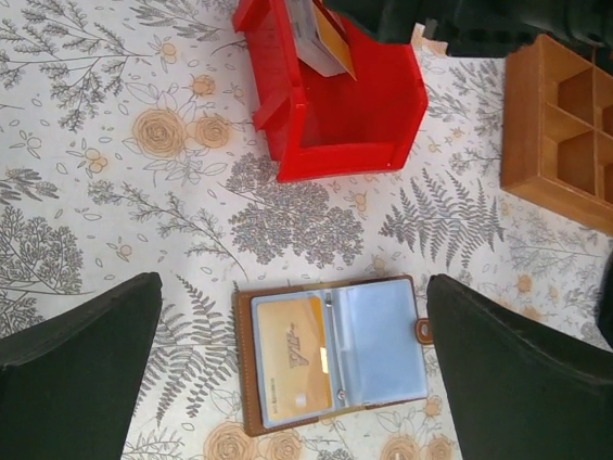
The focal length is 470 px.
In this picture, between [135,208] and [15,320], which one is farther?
[135,208]

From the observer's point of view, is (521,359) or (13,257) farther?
(13,257)

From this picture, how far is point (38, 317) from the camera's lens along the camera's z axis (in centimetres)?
29.4

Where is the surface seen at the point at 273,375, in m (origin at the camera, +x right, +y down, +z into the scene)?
(-0.024, 0.107, 0.342)

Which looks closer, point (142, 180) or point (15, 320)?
point (15, 320)

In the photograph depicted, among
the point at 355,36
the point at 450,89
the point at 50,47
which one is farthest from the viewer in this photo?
the point at 450,89

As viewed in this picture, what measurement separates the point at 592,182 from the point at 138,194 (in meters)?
0.460

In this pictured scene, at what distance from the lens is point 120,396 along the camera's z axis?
117 millimetres

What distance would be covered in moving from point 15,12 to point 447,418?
1.542 feet

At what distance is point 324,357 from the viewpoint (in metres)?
0.364

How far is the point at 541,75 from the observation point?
49.2 centimetres

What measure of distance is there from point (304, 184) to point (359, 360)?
15.1 centimetres

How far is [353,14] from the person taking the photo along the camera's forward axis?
9.93 inches

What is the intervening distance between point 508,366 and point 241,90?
13.44 inches

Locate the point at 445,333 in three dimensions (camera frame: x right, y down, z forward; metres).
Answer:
(0.040, 0.030, 0.134)

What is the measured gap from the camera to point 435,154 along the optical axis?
471 mm

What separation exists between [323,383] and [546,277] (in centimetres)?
29.7

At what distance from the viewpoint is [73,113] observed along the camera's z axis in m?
0.326

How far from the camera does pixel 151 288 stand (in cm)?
14.2

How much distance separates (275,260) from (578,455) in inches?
12.15

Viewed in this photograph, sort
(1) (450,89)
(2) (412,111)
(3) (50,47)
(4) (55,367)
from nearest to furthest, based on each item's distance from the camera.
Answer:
(4) (55,367) → (3) (50,47) → (2) (412,111) → (1) (450,89)

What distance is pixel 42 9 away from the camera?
0.330 metres

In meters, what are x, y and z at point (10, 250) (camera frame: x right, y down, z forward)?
(-0.189, 0.013, 0.294)
